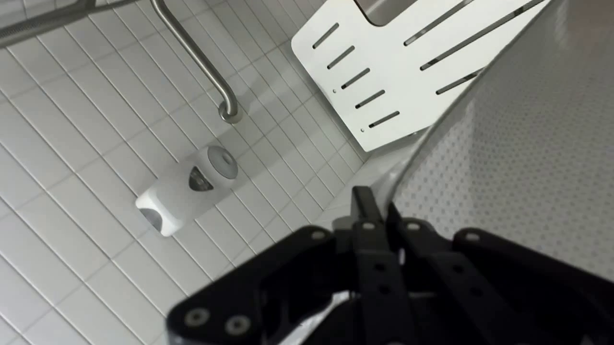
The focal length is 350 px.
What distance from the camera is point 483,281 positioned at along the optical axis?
0.092 m

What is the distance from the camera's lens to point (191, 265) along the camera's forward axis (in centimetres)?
101.2

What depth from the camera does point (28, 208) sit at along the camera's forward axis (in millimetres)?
843

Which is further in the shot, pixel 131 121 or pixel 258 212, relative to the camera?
pixel 258 212

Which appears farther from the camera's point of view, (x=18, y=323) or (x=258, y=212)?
(x=258, y=212)

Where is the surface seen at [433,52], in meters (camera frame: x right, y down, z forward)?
(0.367, -0.350, 1.023)

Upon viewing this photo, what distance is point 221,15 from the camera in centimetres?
124.8

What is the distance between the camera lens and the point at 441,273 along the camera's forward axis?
0.308 feet

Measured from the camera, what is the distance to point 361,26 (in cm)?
111.9

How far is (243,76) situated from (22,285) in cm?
85.6

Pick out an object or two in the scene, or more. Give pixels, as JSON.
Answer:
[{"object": "curtain", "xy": [527, 153]}]

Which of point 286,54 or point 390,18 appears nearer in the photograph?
point 390,18

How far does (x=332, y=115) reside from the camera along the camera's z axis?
4.720ft

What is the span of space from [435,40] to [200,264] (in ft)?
3.063

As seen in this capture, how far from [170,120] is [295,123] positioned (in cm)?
45.4

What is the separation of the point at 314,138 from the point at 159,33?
635 mm

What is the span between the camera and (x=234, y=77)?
1.223m

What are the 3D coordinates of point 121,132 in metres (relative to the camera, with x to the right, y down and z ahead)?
(-0.522, -0.115, 0.990)
